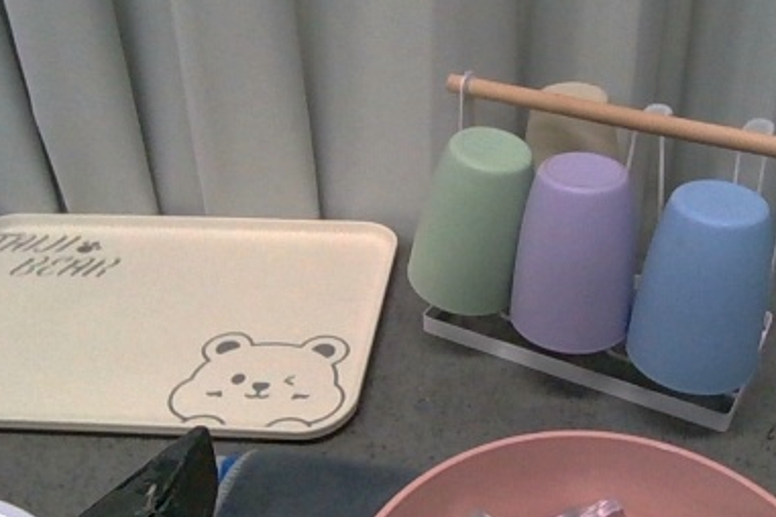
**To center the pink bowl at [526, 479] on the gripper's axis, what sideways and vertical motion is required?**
1.9cm right, then 20.2cm down

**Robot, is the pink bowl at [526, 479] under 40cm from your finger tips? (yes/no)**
yes

